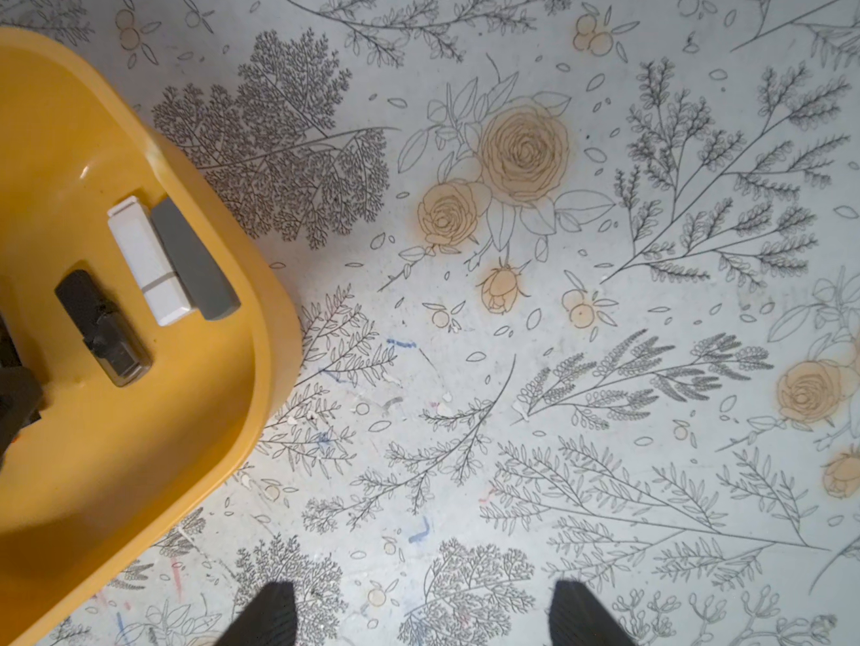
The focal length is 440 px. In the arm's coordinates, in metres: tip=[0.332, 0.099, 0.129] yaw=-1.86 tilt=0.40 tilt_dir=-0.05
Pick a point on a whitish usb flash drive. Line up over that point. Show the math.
Whitish usb flash drive: pixel (156, 276)
Spot straight below the gripper: (449, 447)
Offset right in the picture ≈ -0.136 m
Offset up in the picture ≈ 0.073 m
Picture right, in the arm's axes = (cos(yaw), sin(yaw)) = (cos(-1.86), sin(-1.86)) = (-0.285, -0.958)
Picture up, in the arm's axes = (-sin(yaw), cos(yaw)) = (0.958, -0.285)
Move = offset right × picture right + offset up × picture up = -0.136 × (-0.285, -0.958) + 0.073 × (0.958, -0.285) = (0.109, 0.109) m
Target = tip + move = (0.332, 0.099) + (0.109, 0.109) = (0.441, 0.208) m
Length of the move = √(0.109² + 0.109²) = 0.154 m
Lined up before the move (within 0.02 m)? 0.154 ≥ 0.02, so no
